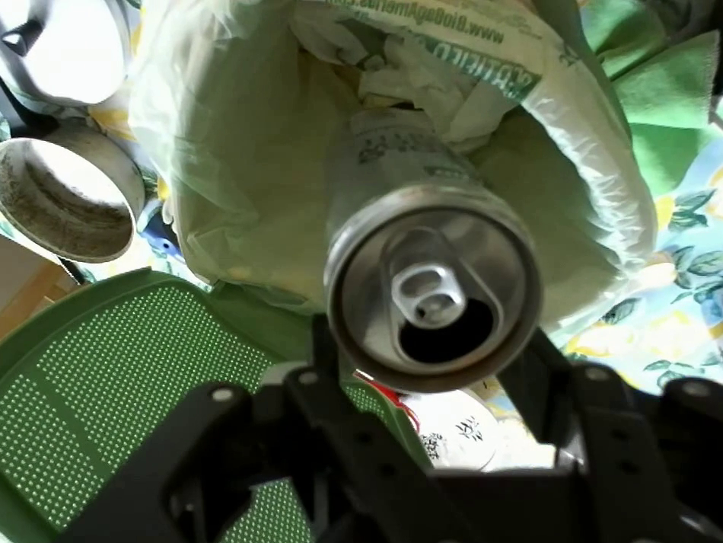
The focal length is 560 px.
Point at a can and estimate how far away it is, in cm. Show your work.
Location: (433, 288)
Endpoints: (329, 250), (531, 250)
Size in the image = 531 - 329 = 202 px
Actual size ≈ 5.0 cm
Depth = focal length * actual size / size in the image = 560 * 5.0 / 202 = 13.9 cm
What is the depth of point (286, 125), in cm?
41.7
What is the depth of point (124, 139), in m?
0.588
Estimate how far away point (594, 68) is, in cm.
35.1
